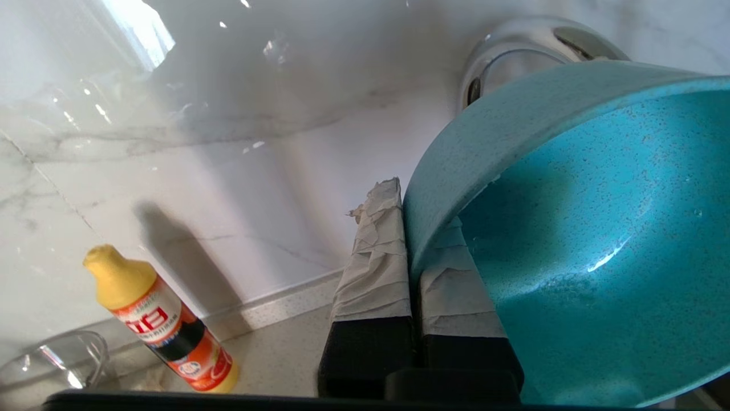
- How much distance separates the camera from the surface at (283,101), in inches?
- Estimated at 14.8 inches.
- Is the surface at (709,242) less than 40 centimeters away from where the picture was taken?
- yes
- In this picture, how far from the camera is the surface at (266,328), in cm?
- The camera is 53.1 centimeters from the surface at (266,328).
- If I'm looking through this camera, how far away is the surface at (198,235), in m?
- Roughly 0.443 meters from the viewpoint.
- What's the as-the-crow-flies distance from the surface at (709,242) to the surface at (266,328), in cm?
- About 49.9 centimeters.
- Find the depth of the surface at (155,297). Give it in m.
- Maybe 0.365 meters.
